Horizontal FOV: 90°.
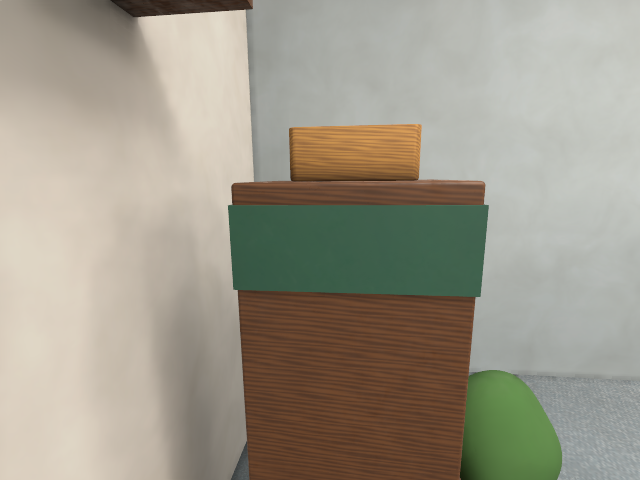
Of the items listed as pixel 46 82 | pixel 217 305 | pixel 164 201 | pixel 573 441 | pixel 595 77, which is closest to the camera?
pixel 46 82

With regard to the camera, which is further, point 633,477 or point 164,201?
point 633,477

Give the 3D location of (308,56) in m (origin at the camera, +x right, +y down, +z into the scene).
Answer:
(-0.079, -1.263, 2.194)

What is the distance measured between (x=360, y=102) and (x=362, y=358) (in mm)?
1918

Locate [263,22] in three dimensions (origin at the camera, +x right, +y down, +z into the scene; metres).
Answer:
(-0.387, -1.490, 2.183)

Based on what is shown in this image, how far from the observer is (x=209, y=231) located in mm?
1359

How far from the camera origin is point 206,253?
1.33 metres

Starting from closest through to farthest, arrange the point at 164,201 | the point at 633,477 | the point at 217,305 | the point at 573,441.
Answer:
the point at 164,201 → the point at 217,305 → the point at 633,477 → the point at 573,441

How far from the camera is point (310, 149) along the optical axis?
2.548ft

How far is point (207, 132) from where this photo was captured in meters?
1.33

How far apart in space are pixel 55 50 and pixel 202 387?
3.920 feet

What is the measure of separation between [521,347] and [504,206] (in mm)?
1094

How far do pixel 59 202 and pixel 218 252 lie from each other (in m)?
0.80

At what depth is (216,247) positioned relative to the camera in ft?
4.69

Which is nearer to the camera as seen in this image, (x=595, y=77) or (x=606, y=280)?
(x=595, y=77)

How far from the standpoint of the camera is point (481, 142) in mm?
2181

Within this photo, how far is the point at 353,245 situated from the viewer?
0.70 metres

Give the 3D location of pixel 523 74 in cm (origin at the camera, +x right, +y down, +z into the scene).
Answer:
(132.5, -107.8, 207.6)

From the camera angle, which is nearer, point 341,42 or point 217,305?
point 217,305

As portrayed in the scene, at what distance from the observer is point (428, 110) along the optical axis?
217.8 centimetres

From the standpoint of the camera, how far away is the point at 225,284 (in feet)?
5.04

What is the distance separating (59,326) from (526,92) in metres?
2.64

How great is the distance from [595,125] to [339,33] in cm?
179.2
